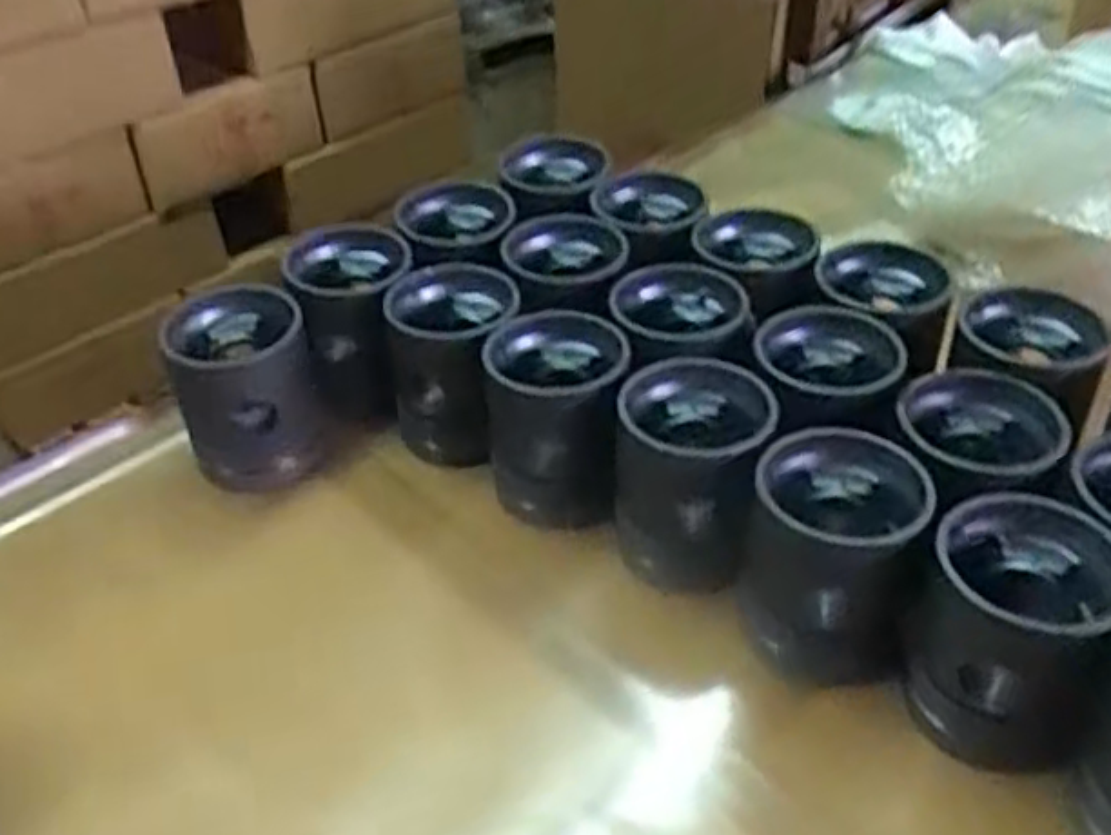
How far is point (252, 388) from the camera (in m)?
0.697
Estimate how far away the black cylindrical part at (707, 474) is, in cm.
64.9
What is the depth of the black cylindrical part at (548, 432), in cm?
69.9
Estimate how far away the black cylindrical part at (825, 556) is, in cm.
58.8
